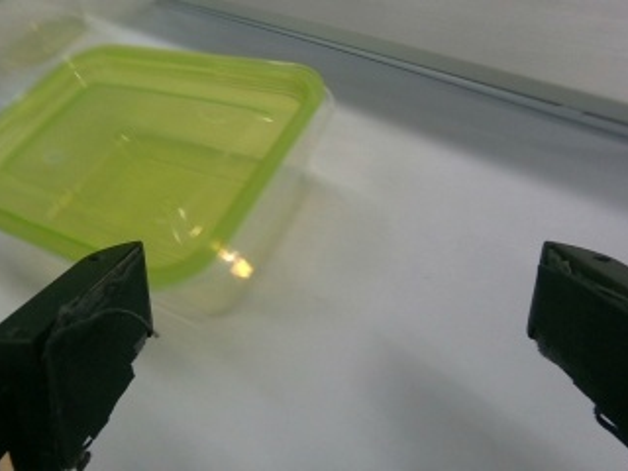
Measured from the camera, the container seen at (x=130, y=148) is 23.0 cm away.
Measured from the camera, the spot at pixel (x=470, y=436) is 13.0 cm away.
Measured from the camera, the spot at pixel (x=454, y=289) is 15.9 cm away.
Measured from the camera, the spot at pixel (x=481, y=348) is 14.5 cm away.
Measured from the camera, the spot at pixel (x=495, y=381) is 13.8 cm away.
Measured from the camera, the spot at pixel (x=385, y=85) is 23.5 cm away.
